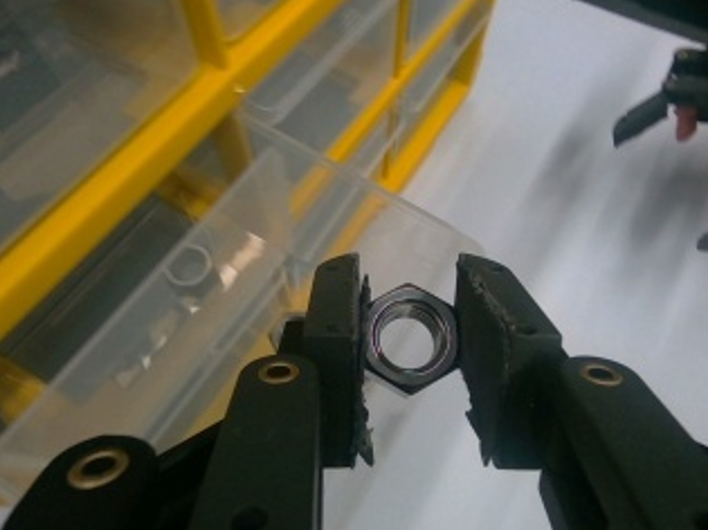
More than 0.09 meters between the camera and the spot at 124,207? Yes.
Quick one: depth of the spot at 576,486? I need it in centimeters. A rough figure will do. About 6 centimeters.
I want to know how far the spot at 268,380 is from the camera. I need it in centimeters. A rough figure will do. About 7 centimeters.
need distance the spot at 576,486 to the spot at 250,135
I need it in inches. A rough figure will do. About 6 inches.
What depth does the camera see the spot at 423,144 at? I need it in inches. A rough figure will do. About 15 inches.
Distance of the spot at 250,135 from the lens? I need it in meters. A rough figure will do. About 0.17 meters.
